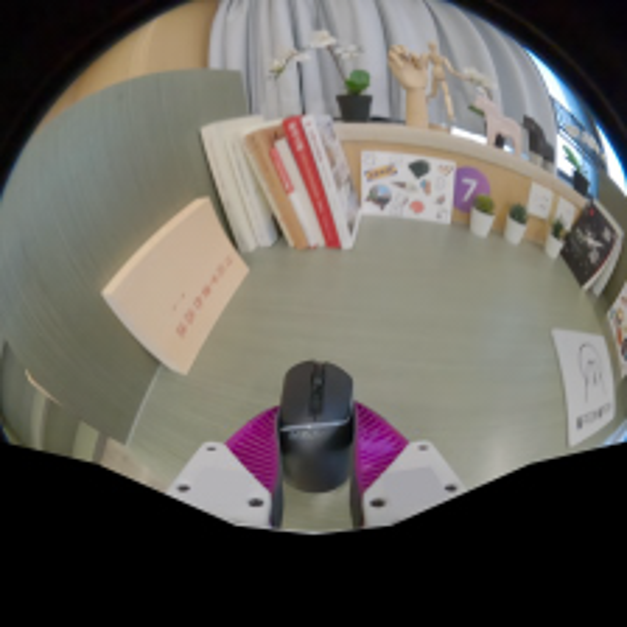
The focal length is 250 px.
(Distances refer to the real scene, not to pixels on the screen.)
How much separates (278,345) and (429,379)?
182 mm

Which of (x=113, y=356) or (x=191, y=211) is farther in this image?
(x=191, y=211)

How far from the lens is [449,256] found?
15.10 inches

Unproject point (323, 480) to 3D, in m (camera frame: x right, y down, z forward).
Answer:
(0.006, 0.104, 0.126)

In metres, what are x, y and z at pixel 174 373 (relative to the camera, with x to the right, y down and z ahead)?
(-0.185, 0.081, 0.280)

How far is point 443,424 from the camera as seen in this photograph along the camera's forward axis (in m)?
0.204

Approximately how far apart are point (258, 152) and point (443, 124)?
20.13 inches

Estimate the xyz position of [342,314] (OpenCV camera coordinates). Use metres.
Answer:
(0.037, 0.003, 0.318)

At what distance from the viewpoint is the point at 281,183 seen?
1.132ft

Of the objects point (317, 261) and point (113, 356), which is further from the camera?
point (317, 261)

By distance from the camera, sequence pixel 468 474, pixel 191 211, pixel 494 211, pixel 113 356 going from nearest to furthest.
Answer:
pixel 468 474, pixel 113 356, pixel 191 211, pixel 494 211

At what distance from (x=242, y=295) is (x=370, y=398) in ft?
0.795

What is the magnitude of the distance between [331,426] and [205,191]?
0.384 metres

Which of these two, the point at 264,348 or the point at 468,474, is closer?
the point at 468,474

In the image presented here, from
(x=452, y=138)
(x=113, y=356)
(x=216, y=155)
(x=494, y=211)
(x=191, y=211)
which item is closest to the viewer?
(x=113, y=356)

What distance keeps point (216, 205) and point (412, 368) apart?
388mm

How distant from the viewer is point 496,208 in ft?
1.333

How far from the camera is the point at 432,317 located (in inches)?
11.69

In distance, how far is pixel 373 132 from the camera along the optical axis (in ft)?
1.266

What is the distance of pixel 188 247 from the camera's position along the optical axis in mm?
290

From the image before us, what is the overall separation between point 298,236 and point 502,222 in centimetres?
48.7

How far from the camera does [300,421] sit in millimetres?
118

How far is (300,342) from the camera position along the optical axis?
0.971 feet
